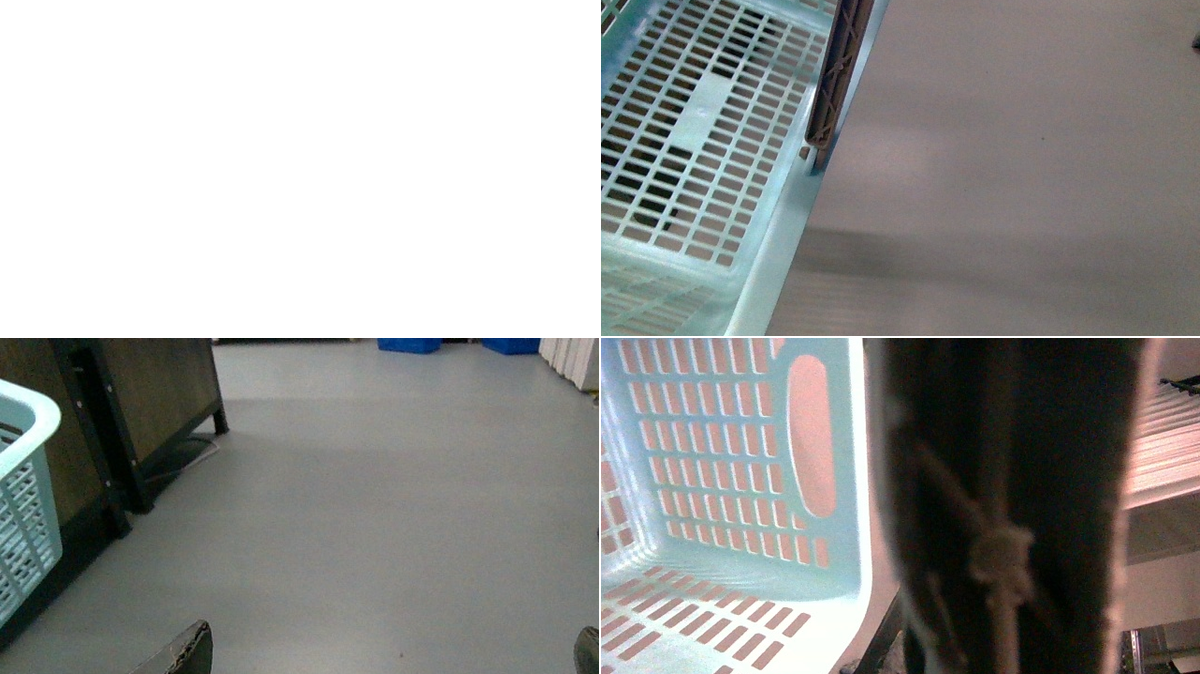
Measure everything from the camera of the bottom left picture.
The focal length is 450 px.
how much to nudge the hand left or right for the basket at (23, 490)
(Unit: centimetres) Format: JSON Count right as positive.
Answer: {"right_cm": -30.6}
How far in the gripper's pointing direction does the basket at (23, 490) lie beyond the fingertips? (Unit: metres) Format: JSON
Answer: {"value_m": 0.283}
